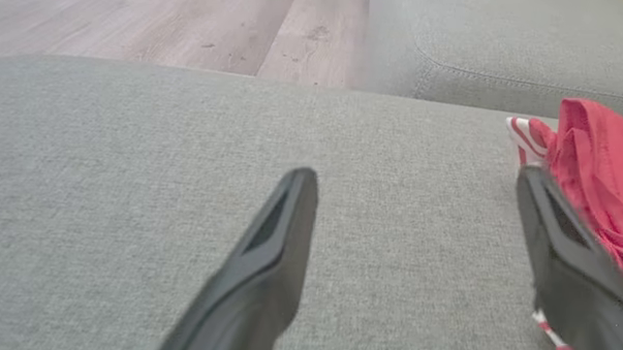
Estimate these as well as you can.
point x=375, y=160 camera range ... 29.3 cm
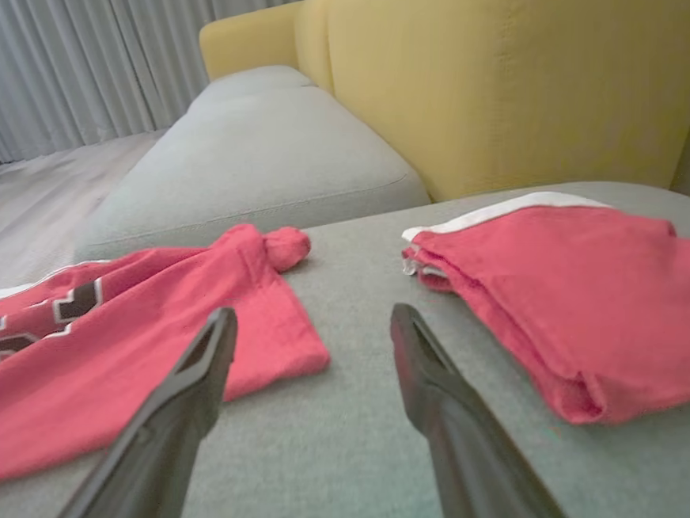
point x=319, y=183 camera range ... 57.7 cm
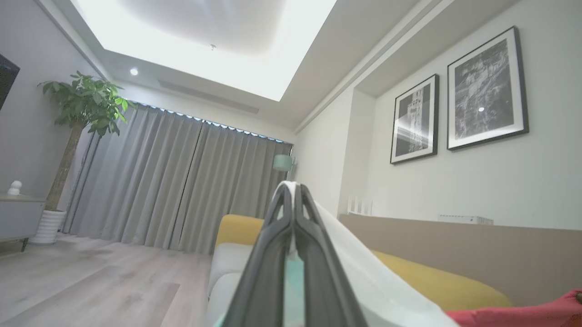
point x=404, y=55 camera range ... 173.5 cm
